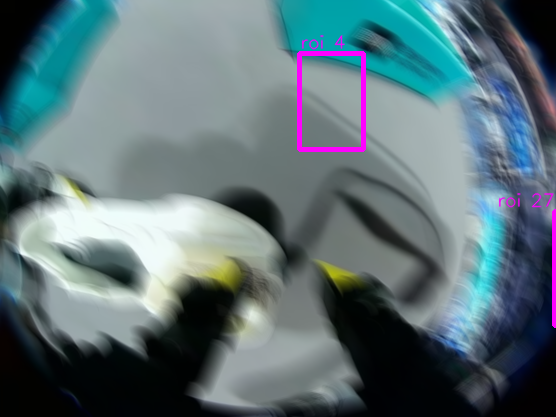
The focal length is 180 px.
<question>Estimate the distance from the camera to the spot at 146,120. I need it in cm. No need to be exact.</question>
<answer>Around 16 cm.</answer>
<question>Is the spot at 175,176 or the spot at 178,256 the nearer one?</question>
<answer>The spot at 178,256.</answer>
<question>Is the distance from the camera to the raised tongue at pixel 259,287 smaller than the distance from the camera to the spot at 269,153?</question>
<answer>Yes.</answer>
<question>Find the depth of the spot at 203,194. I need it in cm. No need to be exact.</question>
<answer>Around 18 cm.</answer>
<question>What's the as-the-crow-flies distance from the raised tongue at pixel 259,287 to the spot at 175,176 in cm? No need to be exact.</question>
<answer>Around 14 cm.</answer>
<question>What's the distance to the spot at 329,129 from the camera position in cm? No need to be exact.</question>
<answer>Around 21 cm.</answer>
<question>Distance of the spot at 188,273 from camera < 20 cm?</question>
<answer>Yes.</answer>
